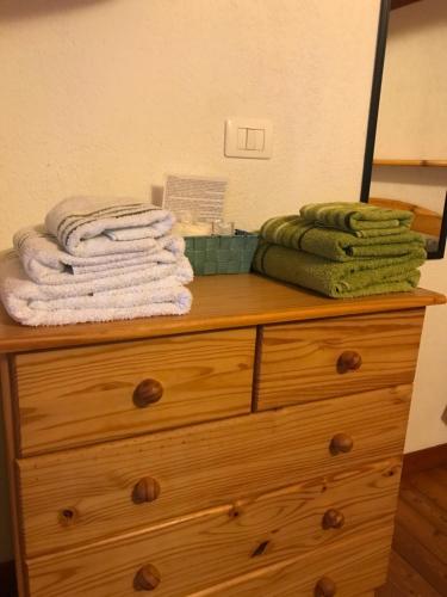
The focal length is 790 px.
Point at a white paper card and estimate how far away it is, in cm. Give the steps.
Position in the image: (194, 196)
Edge pixels: (165, 190), (223, 201)
Size in pixels = √((223 - 165)² + (201 - 190)²) = 59 px
Physical size ≈ 13.8 cm
Distance from the camera = focal length × physical size / size in pixels = 790 × 13.8 / 59 = 184.8 cm
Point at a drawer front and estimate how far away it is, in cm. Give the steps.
Position in the image: (200, 468)
Edge pixels: (22, 511), (404, 414)
Size in pixels = √((404 - 22)² + (511 - 414)²) = 394 px
Physical size ≈ 77.0 cm
Distance from the camera = focal length × physical size / size in pixels = 790 × 77.0 / 394 = 154.4 cm
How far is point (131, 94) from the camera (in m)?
1.753
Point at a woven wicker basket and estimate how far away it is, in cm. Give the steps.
Position in the image: (221, 253)
Edge pixels: (186, 256), (255, 248)
Size in pixels = √((255 - 186)² + (256 - 248)²) = 69 px
Physical size ≈ 15.7 cm
Distance from the camera = focal length × physical size / size in pixels = 790 × 15.7 / 69 = 179.8 cm
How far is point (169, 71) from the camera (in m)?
1.775
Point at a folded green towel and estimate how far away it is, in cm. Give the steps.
Position in the image: (337, 272)
Edge pixels: (253, 263), (417, 281)
Size in pixels = √((417 - 253)² + (281 - 263)²) = 165 px
Physical size ≈ 35.2 cm
Distance from the camera = focal length × physical size / size in pixels = 790 × 35.2 / 165 = 168.5 cm
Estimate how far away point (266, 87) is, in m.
1.888
